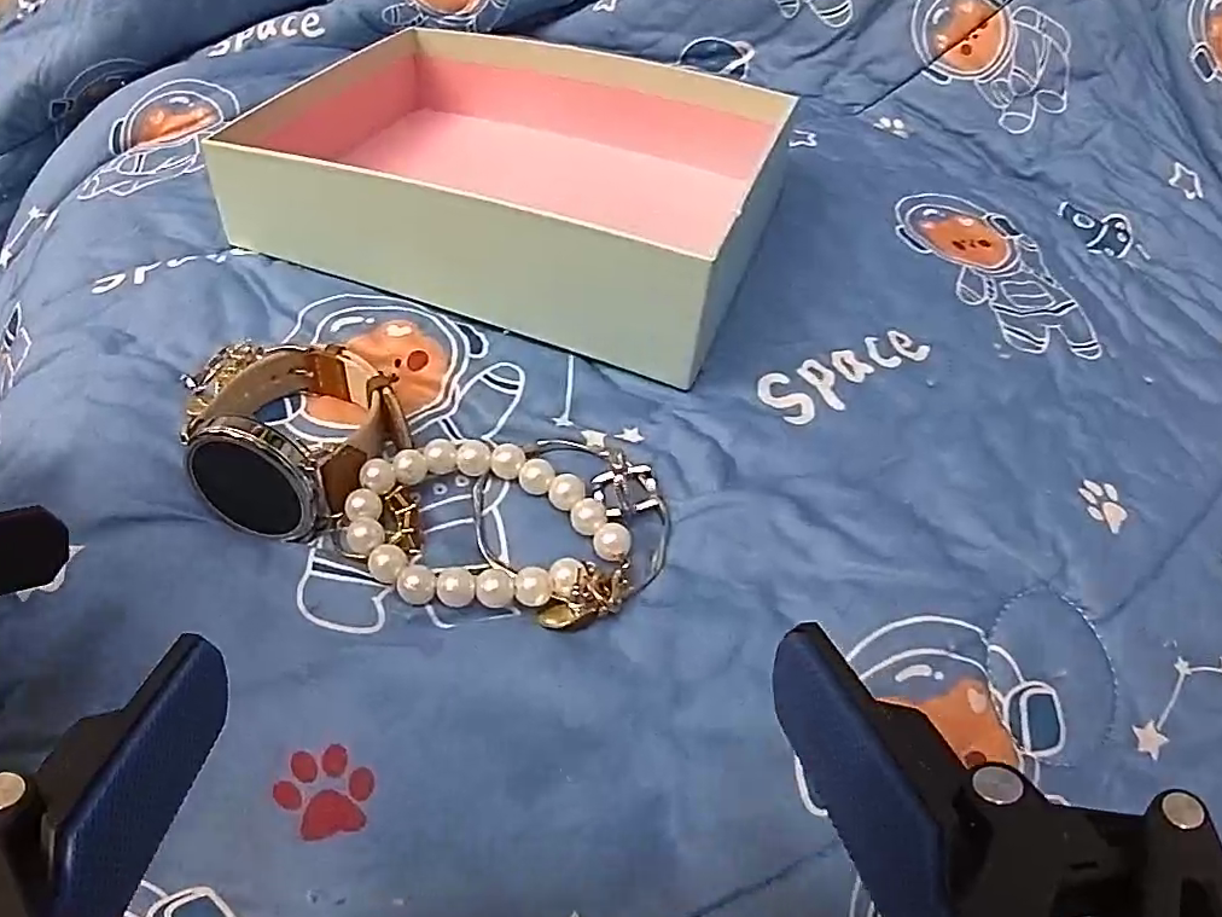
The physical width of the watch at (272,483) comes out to 6 cm.
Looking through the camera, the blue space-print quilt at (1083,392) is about 22 cm away.
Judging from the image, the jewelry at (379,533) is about 8 cm long.
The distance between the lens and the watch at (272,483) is 19 cm.
